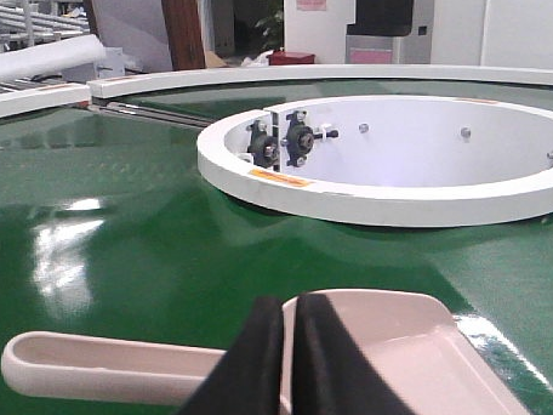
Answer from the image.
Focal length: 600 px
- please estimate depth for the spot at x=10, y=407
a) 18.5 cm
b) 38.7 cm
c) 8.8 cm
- b
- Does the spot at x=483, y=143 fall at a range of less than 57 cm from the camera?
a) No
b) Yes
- a
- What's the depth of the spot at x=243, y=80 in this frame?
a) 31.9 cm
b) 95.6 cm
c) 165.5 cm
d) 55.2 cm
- c
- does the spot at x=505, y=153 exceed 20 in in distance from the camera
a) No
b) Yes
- b
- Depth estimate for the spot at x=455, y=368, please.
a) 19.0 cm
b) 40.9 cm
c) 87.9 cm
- b
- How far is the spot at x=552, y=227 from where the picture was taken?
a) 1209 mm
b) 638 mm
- b
